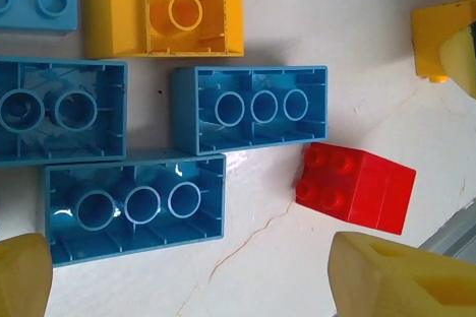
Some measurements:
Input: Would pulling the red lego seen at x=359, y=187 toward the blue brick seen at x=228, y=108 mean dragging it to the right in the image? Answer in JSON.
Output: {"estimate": "no"}
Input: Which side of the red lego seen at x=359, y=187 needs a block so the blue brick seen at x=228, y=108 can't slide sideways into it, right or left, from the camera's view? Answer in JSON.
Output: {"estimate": "left"}
